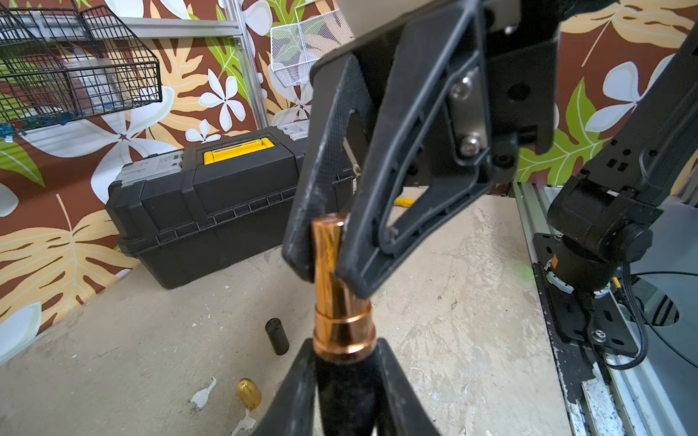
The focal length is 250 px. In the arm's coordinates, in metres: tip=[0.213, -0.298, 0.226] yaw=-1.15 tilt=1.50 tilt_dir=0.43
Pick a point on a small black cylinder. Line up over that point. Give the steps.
Small black cylinder: at (275, 329)
Where the gripper would land: (346, 352)
Error right in the image ≈ -0.108 m
Error up in the image ≈ 0.136 m
Image right, in the arm's axes = (cos(yaw), sin(yaw)) = (cos(-1.15), sin(-1.15)) = (0.408, -0.913)
Image up, in the arm's axes = (-sin(yaw), cos(yaw)) = (0.913, 0.408)
Move = error right × image right + error up × image up = -0.108 × (0.408, -0.913) + 0.136 × (0.913, 0.408) = (0.080, 0.154) m
Goal = tip + move = (0.213, -0.298) + (0.080, 0.154) = (0.293, -0.144) m
Length of the move = √(0.080² + 0.154²) = 0.174 m
Lined up before the move (within 0.02 m)? 0.174 ≥ 0.02, so no
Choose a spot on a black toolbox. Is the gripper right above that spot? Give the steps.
Black toolbox: at (200, 203)
Where the gripper would land: (346, 352)
Error right in the image ≈ -0.243 m
Error up in the image ≈ 0.286 m
Image right, in the arm's axes = (cos(yaw), sin(yaw)) = (cos(-1.15), sin(-1.15)) = (0.408, -0.913)
Image up, in the arm's axes = (-sin(yaw), cos(yaw)) = (0.913, 0.408)
Move = error right × image right + error up × image up = -0.243 × (0.408, -0.913) + 0.286 × (0.913, 0.408) = (0.162, 0.339) m
Goal = tip + move = (0.213, -0.298) + (0.162, 0.339) = (0.375, 0.041) m
Length of the move = √(0.162² + 0.339²) = 0.376 m
Lined up (within 0.02 m)? 0.376 ≥ 0.02, so no
